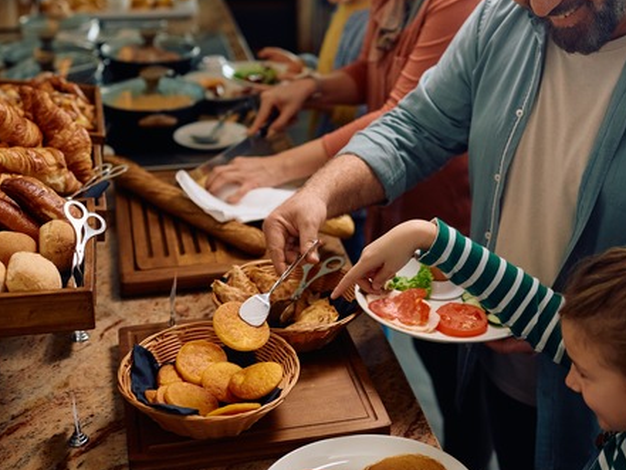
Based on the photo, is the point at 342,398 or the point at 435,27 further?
the point at 435,27

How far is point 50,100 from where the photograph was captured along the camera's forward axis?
2.06 meters

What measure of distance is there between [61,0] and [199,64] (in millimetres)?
971

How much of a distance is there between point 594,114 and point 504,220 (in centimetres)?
28

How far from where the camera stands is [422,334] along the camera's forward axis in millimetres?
1558

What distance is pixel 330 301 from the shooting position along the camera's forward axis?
5.49 feet

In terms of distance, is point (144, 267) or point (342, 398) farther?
point (144, 267)

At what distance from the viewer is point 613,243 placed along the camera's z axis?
5.31 ft

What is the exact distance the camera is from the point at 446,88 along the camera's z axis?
1.92 m

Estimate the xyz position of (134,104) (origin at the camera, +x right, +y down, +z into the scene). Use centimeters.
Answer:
(-50, -37, 270)

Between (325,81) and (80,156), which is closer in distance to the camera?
(80,156)

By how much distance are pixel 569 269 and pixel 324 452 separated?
0.60 metres

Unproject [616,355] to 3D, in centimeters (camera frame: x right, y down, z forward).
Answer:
(40, 16, 123)

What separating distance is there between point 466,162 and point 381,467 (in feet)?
3.92

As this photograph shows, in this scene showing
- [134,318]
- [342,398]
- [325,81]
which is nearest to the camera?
[342,398]

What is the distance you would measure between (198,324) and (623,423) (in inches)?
27.4

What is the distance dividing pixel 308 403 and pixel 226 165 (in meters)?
0.91

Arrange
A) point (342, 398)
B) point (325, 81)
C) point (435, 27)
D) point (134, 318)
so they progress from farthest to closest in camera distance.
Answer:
point (325, 81)
point (435, 27)
point (134, 318)
point (342, 398)

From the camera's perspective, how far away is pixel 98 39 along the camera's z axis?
11.6ft

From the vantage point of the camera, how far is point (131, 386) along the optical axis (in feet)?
4.66

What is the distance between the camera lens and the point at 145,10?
402 cm

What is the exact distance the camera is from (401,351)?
3790 mm

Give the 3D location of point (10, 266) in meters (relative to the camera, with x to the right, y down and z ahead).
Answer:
(-0.44, 0.04, 1.40)
